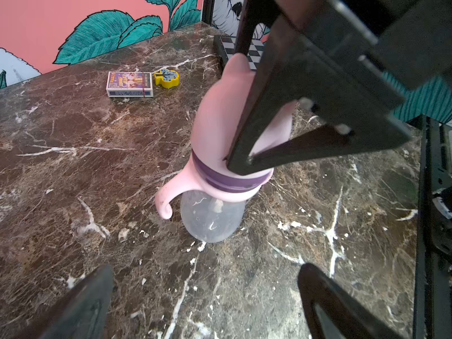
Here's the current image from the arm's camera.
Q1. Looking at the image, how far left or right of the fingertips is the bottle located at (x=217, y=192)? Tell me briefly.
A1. It's 1.2 cm right.

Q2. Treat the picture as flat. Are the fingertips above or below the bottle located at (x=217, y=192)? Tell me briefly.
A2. The fingertips appear below the bottle located at (x=217, y=192) in the picture.

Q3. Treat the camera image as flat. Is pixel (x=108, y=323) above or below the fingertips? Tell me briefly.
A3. In the camera image, pixel (x=108, y=323) is below the fingertips.

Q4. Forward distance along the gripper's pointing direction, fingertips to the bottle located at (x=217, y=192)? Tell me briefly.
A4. 6.2 cm forward.

